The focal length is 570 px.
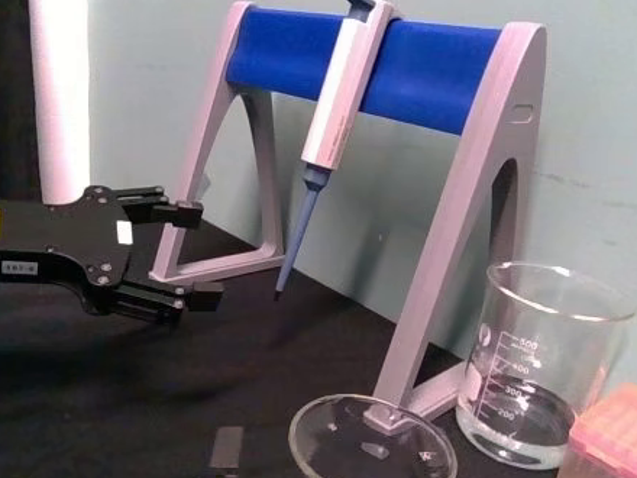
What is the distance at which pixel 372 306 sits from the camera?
1.889 feet

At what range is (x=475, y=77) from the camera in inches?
14.17

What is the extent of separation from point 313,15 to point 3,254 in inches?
11.59

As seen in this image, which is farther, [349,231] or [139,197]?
[349,231]

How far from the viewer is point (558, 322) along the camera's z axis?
34.0 cm

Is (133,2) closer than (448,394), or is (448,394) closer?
(448,394)

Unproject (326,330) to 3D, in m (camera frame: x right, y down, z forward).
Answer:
(0.007, 0.084, 0.518)

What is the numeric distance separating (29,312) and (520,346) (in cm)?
38.7

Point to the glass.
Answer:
[369,459]

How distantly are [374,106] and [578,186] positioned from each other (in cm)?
16.0

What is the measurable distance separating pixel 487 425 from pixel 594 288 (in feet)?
0.392

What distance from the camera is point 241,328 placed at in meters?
0.500

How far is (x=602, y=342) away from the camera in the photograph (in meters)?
0.345

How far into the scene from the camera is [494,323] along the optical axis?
1.204 feet

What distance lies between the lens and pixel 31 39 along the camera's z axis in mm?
891

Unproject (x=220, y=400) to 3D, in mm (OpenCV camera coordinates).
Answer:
(-69, 114, 397)

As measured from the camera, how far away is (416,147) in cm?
52.0

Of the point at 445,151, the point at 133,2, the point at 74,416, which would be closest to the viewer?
the point at 74,416
